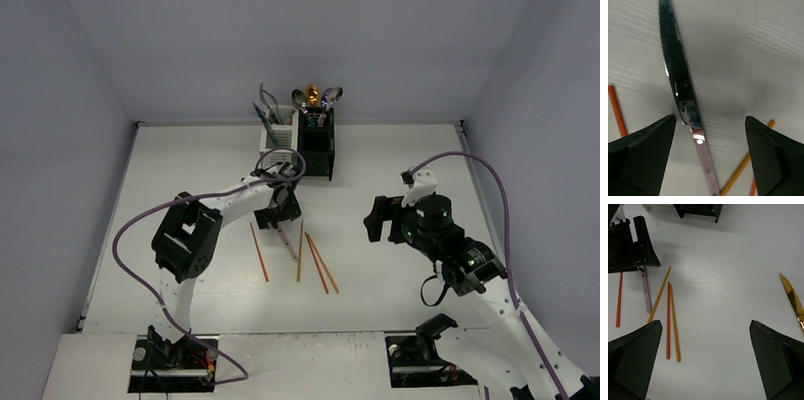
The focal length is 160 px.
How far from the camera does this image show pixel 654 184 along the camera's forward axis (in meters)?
0.101

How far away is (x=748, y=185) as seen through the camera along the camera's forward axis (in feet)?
0.677

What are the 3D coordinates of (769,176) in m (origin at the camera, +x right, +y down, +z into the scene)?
(0.033, 0.041, 0.080)

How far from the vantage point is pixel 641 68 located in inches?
5.13

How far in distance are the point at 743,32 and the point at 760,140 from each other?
7.9 cm

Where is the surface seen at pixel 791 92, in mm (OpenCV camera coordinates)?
(80, -5, 144)

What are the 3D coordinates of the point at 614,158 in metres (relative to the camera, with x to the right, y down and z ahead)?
(-0.035, 0.023, 0.062)

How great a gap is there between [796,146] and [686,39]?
101mm

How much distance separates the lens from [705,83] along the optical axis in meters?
0.138

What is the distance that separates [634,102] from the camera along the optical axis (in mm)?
144

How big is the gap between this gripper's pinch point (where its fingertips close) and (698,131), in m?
0.020

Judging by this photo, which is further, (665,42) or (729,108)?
(729,108)

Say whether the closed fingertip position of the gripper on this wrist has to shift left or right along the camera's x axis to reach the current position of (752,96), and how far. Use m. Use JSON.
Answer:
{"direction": "right", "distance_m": 0.039}

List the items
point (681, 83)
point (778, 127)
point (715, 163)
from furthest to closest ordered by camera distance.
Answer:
point (715, 163) > point (778, 127) > point (681, 83)

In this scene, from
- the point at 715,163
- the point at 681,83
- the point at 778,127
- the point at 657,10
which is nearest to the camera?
the point at 657,10

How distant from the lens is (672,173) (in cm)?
19.0

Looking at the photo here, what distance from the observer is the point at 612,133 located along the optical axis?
0.159m

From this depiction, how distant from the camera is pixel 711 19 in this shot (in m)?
0.115

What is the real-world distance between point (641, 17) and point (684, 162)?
5.81 inches

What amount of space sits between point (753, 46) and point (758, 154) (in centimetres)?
8.1

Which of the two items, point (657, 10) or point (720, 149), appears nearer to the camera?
point (657, 10)

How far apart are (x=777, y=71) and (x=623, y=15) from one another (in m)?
0.125

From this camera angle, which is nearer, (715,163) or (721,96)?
(721,96)

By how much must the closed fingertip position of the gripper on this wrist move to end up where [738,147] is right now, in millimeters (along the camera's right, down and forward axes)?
(32, 36, 24)

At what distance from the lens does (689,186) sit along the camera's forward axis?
202 millimetres

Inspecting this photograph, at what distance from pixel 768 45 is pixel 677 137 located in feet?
0.396

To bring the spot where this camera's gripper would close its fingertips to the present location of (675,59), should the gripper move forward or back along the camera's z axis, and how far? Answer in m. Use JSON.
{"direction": "back", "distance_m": 0.022}
